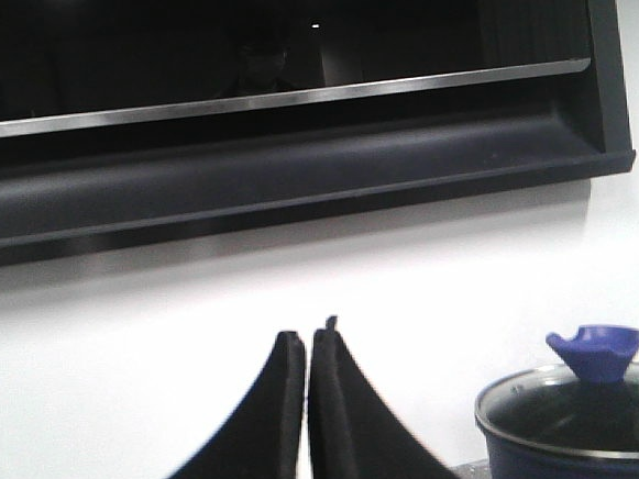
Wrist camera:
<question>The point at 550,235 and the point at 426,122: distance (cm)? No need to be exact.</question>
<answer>21</answer>
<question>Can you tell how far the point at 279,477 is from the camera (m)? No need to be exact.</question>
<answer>0.06</answer>
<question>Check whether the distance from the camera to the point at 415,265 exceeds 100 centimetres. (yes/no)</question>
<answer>no</answer>
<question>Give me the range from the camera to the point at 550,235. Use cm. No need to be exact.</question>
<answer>66</answer>
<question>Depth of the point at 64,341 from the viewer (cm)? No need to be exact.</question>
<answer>56</answer>
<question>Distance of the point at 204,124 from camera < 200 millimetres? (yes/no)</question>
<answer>no</answer>
